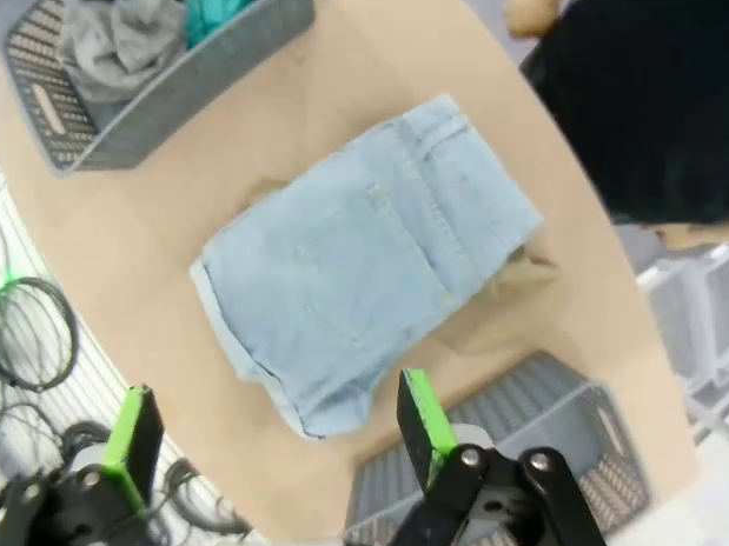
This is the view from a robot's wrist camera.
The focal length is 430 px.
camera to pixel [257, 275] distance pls Close to 13.4 in.
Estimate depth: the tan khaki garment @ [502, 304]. Estimated at 15.2 in.
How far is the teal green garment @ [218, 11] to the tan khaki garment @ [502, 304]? About 14.3 in.
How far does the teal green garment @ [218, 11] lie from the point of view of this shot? The depth is 11.6 in.
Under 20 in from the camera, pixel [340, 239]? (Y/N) Y
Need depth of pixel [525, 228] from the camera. Somewhere near 12.1 in.
